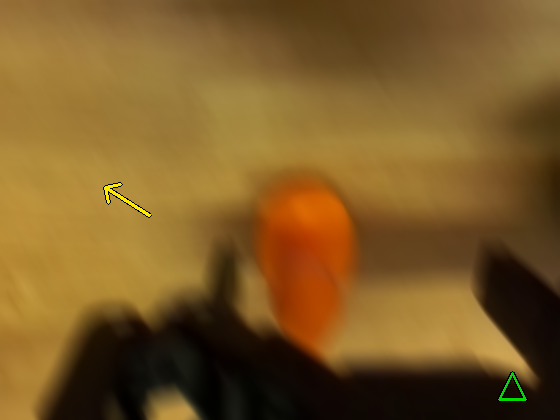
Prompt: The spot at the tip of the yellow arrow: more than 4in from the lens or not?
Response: Yes.

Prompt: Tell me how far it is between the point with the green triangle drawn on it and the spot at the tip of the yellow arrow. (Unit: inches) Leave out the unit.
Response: 5.9

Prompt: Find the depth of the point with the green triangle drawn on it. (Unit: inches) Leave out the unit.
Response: 3.5

